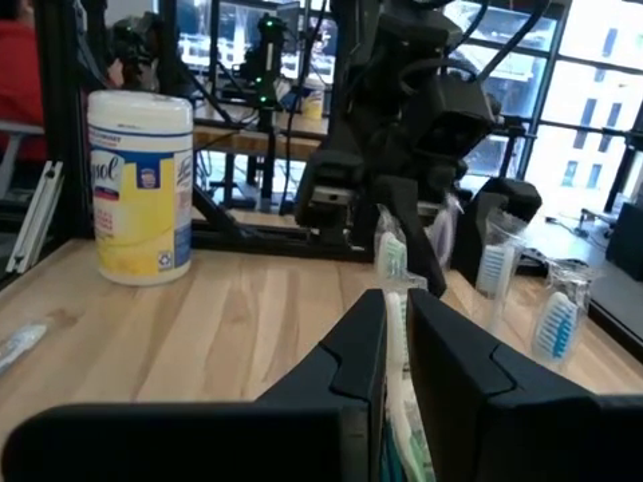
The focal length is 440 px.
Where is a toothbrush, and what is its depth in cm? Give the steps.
Position in the image: (556, 330)
Endpoints: (537, 322), (574, 337)
Size in pixels = √((574 - 537)² + (337 - 322)²) = 40 px
Actual size ≈ 1.7 cm
Distance = focal length × actual size / size in pixels = 440 × 1.7 / 40 = 18.7 cm
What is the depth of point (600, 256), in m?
3.287
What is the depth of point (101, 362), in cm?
38.2
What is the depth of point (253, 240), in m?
0.637
